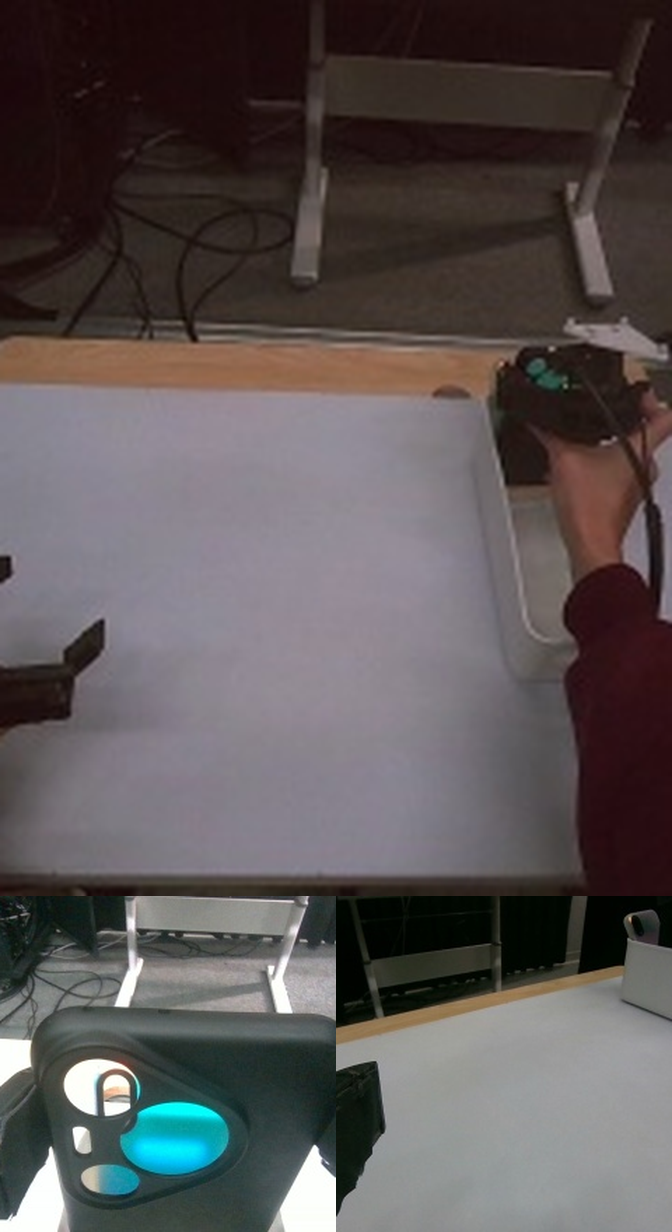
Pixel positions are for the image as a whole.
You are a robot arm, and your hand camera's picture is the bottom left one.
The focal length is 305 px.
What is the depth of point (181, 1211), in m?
0.096
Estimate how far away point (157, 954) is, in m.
1.805
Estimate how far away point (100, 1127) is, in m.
0.082
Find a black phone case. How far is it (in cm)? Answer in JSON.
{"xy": [189, 1127], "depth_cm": 8.3}
